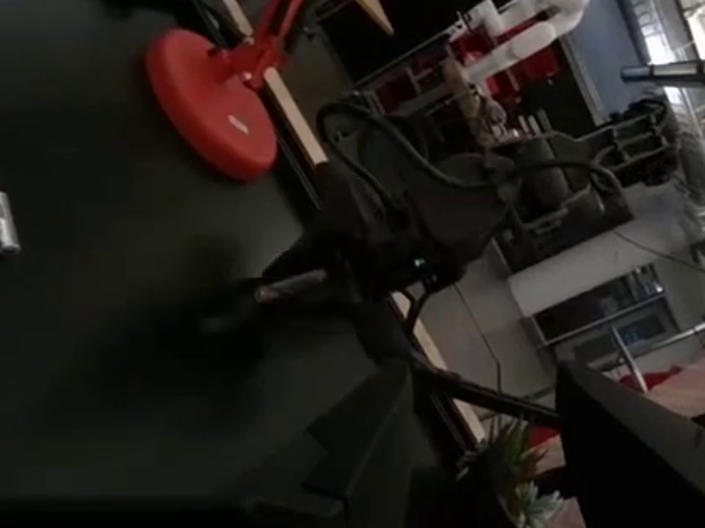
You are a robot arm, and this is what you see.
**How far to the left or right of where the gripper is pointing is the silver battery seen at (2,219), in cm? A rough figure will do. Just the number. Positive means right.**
-23

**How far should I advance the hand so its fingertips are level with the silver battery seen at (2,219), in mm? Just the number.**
173

